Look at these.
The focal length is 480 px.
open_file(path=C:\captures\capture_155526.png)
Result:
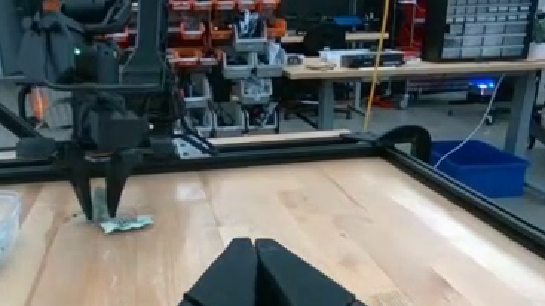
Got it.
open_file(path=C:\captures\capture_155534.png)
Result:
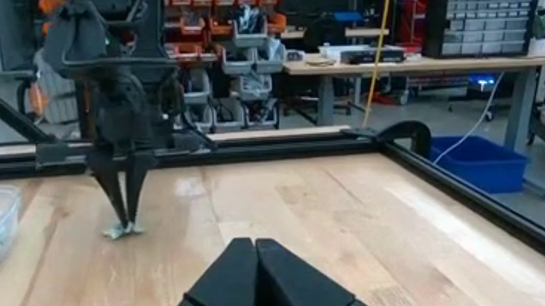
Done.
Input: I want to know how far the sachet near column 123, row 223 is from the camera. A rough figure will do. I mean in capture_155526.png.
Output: 2 feet
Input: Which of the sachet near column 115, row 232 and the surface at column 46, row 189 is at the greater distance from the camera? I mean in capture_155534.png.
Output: the surface at column 46, row 189
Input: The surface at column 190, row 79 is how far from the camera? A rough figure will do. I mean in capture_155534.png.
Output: 7 feet
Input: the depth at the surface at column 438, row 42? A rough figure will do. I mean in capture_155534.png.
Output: 8 feet
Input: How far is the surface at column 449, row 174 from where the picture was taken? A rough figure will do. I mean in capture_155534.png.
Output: 2 feet
